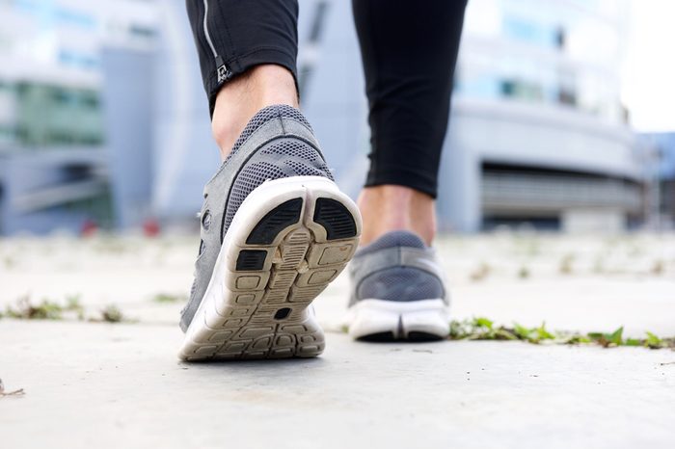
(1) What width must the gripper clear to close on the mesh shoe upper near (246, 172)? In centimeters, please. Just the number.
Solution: 8.3
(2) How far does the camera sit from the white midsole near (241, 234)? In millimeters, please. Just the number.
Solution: 797
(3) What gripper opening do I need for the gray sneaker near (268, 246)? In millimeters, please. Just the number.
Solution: 109
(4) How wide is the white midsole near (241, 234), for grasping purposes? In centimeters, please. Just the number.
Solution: 8.8
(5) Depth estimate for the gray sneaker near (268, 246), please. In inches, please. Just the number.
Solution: 31.6
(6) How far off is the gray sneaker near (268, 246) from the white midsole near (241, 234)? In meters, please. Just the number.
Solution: 0.021
